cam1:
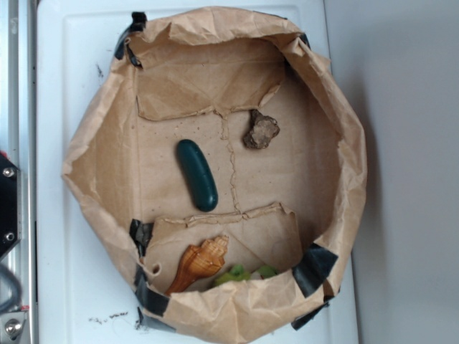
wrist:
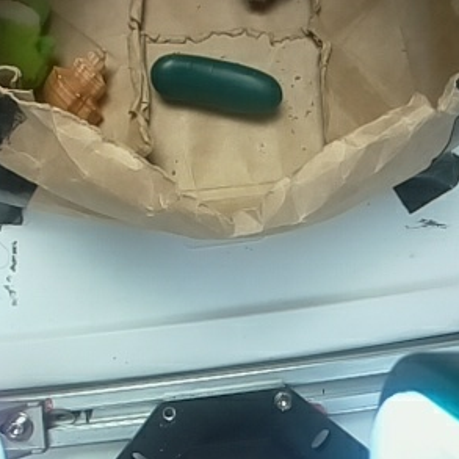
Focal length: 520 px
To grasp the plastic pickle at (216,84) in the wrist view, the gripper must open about 3 cm.
